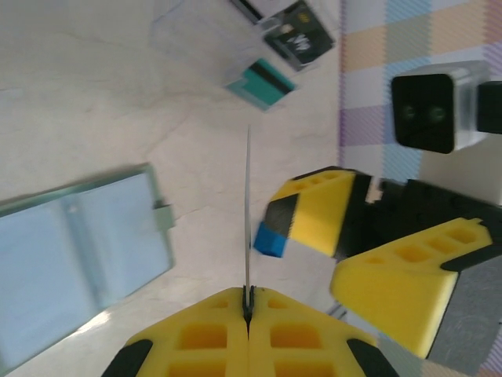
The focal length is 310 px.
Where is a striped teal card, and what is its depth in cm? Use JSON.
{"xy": [262, 82], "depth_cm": 36.9}
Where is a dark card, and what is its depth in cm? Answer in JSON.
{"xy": [302, 39], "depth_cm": 35.4}
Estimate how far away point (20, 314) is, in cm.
19.6
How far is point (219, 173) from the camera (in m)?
0.360
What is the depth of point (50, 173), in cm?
21.7
